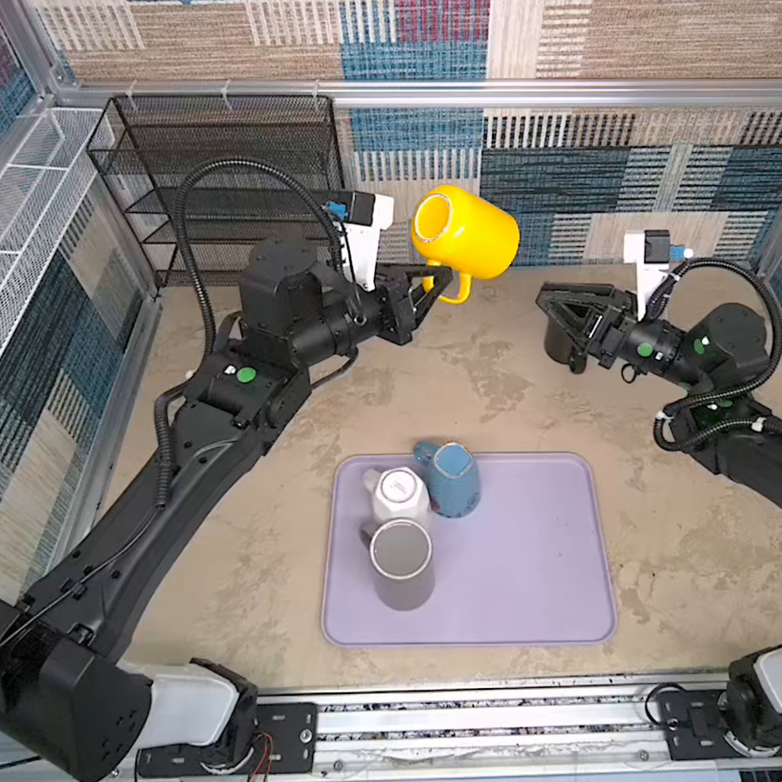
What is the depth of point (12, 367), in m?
0.868
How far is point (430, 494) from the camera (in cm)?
88.1
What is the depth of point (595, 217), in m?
1.194
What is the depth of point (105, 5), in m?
0.870
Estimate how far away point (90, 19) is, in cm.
88.2
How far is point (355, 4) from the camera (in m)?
0.878
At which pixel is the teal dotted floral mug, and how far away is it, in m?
(451, 471), 0.853 m
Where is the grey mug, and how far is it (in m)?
(400, 549), 0.780 m
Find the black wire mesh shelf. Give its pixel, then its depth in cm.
(193, 180), 53.9 cm
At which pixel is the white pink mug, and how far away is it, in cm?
(400, 491), 83.2 cm
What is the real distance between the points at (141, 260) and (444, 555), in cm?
79.3
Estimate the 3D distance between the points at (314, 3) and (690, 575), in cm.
92.8
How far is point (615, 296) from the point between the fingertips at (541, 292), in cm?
8.1
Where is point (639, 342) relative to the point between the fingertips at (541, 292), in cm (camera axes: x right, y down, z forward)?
9.7, 5.6, -3.9
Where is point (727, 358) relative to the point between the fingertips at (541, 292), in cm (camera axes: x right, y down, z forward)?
15.7, 7.0, -11.3
